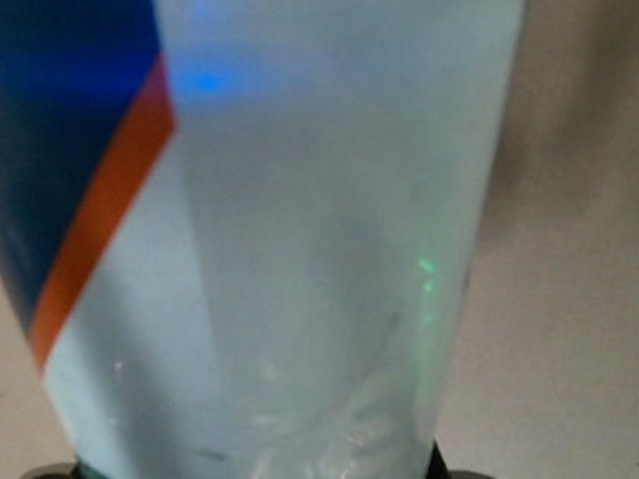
Distance, the surface at (114, 276) to the surface at (533, 224)? Measure in m.
Answer:
Best guess: 0.110 metres.
Okay, the surface at (241, 218) versus the surface at (509, 363): which one's closer to the camera?
Answer:
The surface at (241, 218), by the look of it.
Which one is closer to the lens, the surface at (345, 109) or the surface at (415, 382), in this image?
Answer:
The surface at (345, 109) is in front.
